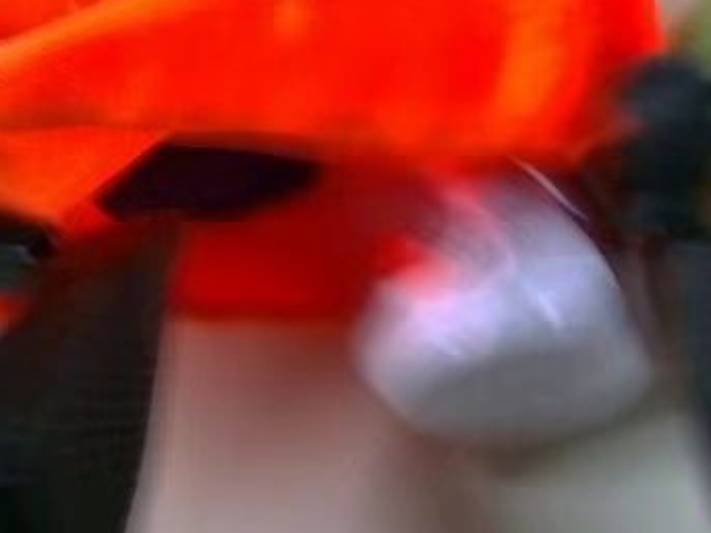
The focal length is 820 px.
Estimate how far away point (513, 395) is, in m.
0.100
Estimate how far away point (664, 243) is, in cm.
9.0
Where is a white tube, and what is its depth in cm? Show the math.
Location: (506, 324)
Opposite edges: (397, 412), (602, 257)
Span in pixels = √((602 − 397)² + (412 − 257)²) = 257 px
Actual span ≈ 3.2 cm
Depth = focal length × actual span ÷ span in pixels = 820 × 3.2 ÷ 257 = 10.2 cm
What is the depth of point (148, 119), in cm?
8.6
